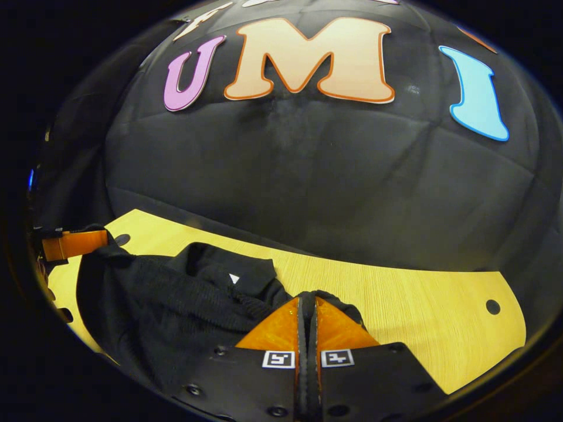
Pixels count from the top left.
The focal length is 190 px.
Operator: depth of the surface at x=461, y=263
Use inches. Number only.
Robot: 10.1
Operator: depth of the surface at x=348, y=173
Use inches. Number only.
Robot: 11.8
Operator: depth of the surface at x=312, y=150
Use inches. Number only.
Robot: 12.1
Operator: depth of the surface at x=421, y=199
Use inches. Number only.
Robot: 10.4
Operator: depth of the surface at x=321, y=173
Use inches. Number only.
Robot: 12.4
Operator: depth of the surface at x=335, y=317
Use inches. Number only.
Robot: 3.8
